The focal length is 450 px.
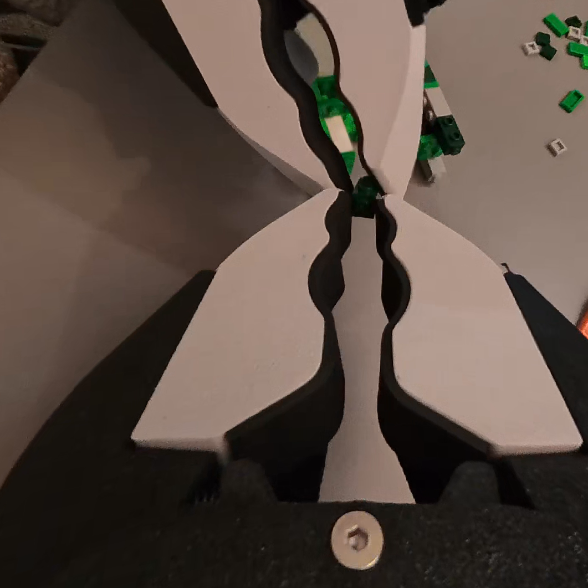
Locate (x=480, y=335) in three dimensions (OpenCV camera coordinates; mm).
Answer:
(34, 7, 78)

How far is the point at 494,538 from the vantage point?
0.051 m

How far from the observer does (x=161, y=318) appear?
0.089 meters

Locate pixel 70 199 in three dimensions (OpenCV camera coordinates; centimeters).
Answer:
(-9.5, -4.4, 21.0)

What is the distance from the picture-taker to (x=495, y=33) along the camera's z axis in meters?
0.239

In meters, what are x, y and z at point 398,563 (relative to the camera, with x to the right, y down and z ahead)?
(0.012, 0.028, 0.051)

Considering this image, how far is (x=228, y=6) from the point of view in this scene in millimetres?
116

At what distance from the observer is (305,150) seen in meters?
0.133

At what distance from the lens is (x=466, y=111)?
0.227 metres

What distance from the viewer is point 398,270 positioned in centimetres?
9.4

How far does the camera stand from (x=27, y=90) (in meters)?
0.220

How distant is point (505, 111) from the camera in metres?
0.228
